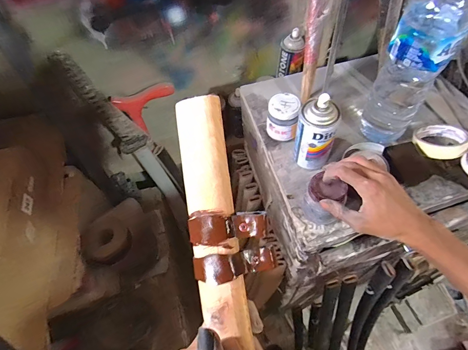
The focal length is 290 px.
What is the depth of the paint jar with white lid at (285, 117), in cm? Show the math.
Edges: (287, 92), (278, 141)
Real size ≈ 9.5 cm
Size in the image = √((287 − 278)² + (141 − 92)²) = 50 px
Distance = focal length × real size ÷ size in the image = 290 × 9.5 ÷ 50 = 55.1 cm
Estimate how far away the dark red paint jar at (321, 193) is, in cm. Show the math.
Edges: (336, 178), (314, 222)
Real size ≈ 7.9 cm
Size in the image = √((336 − 314)² + (222 − 178)²) = 49 px
Distance = focal length × real size ÷ size in the image = 290 × 7.9 ÷ 49 = 46.8 cm
